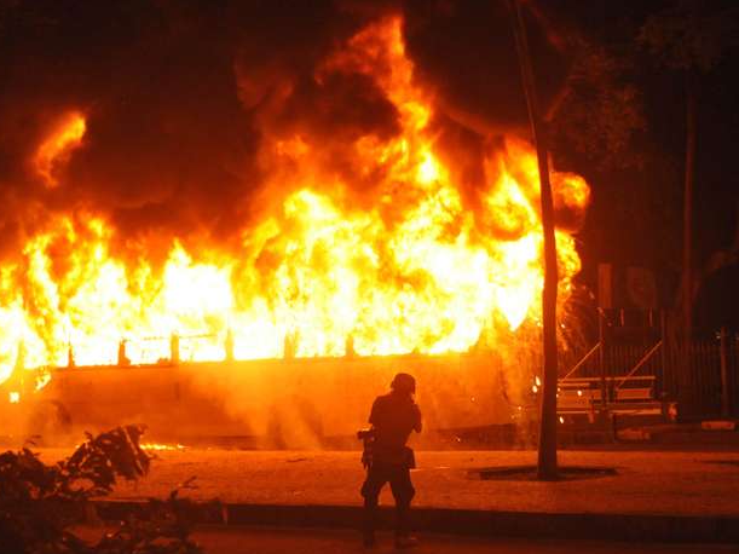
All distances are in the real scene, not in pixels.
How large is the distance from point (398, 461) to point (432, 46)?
39.0 feet

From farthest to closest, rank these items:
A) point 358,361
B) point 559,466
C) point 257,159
point 257,159
point 358,361
point 559,466

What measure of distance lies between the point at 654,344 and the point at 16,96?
16573mm

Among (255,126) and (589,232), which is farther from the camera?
(589,232)

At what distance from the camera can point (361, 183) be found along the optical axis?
72.1 ft

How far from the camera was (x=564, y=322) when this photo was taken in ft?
94.3

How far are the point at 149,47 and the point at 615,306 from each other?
11055mm

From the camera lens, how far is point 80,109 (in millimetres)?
26880

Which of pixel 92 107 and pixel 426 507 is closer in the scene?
pixel 426 507

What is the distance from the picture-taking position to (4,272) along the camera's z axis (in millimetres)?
27203

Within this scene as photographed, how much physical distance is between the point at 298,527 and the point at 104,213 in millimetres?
14862

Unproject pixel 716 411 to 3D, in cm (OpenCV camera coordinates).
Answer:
(824, 320, 2968)

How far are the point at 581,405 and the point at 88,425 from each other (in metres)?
9.26

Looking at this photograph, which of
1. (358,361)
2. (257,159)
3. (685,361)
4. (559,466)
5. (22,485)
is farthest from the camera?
(685,361)

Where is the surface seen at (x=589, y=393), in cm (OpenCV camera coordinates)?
(424, 225, 2407)

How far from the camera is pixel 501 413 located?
19752mm

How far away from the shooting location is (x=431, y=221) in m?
21.6

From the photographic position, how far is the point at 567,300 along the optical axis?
26.3m

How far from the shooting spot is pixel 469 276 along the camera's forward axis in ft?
70.3

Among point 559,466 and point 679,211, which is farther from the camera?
point 679,211

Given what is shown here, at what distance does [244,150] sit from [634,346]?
478 inches

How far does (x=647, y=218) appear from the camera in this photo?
3334cm

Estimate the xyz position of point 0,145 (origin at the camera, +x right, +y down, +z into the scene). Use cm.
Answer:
(-808, -287, 2728)
